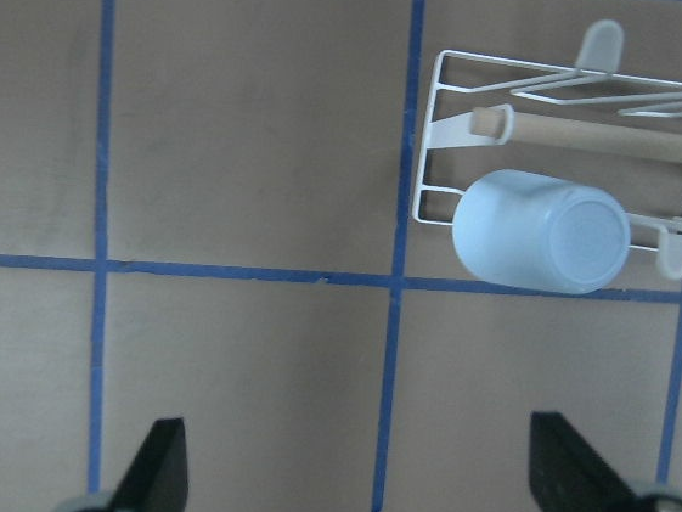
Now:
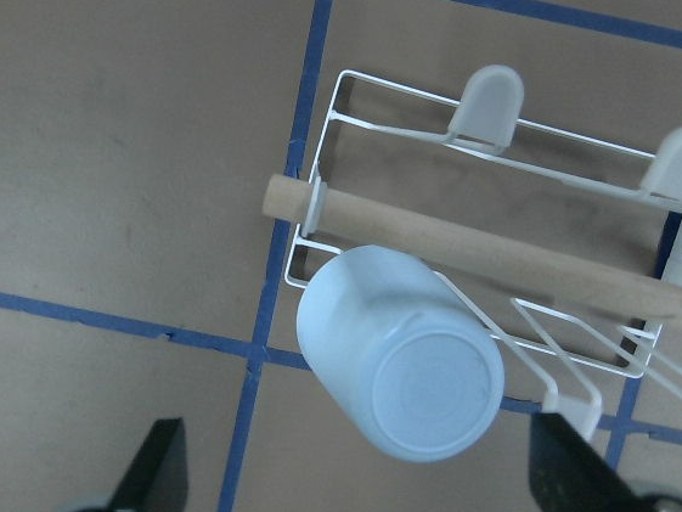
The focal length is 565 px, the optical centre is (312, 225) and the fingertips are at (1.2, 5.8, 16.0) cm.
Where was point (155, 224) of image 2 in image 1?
[306, 192]
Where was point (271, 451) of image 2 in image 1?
[417, 361]
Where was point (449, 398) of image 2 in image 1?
[597, 245]
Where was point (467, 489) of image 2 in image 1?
[575, 364]
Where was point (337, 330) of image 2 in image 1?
[504, 222]
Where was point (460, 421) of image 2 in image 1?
[605, 260]
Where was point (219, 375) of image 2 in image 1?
[369, 305]
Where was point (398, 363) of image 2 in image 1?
[563, 225]
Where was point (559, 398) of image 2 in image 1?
[669, 235]
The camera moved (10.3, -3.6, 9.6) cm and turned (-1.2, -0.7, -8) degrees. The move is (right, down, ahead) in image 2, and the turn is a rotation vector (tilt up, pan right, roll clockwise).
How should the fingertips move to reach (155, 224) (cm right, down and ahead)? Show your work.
In image 1: (306, 192)
Lens distortion: small
Corrected for the turn = (306, 192) rotated by (1.2, 0.7, 8) degrees = (318, 180)
Disparity in x = 318 − 155 = 163 px
Pixels from centre = 318 − 312 = 6 px
Depth = (focal length × move right − pixels from centre × move ahead) / disparity = (565 × 10.3 − 6 × 9.6) / 163 = (5819.5 − 57.6) / 163 = 5761.9 / 163 = 35.3 cm
Right of the camera = (x − centre x) × depth / focal length = (155 − 312) × 35.3 / 565 = -9.8 cm
Down from the camera = (y − centre y) × depth / focal length = (224 − 225) × 35.3 / 565 = -0.1 cm
Offset = (right, down, depth) − fingertips = (-9.8, -0.1, 35.3) − (1.2, 5.8, 16.0) = (-11.0, -5.9, 19.3) cm
Between the fingers? no
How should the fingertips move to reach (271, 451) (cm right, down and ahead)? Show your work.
In image 1: (417, 361)
Lens distortion: small
Corrected for the turn = (417, 361) rotated by (1.2, 0.7, 8) degrees = (404, 363)
Disparity in x = 404 − 271 = 133 px
Pixels from centre = 404 − 312 = 92 px
Depth = (focal length × move right − pixels from centre × move ahead) / disparity = (565 × 10.3 − 92 × 9.6) / 133 = (5819.5 − 883.2) / 133 = 4936.3 / 133 = 37.1 cm
Right of the camera = (x − centre x) × depth / focal length = (271 − 312) × 37.1 / 565 = -2.7 cm
Down from the camera = (y − centre y) × depth / focal length = (451 − 225) × 37.1 / 565 = 14.8 cm
Offset = (right, down, depth) − fingertips = (-2.7, 14.8, 37.1) − (1.2, 5.8, 16.0) = (-3.9, 9.0, 21.1) cm
Between the fingers? no
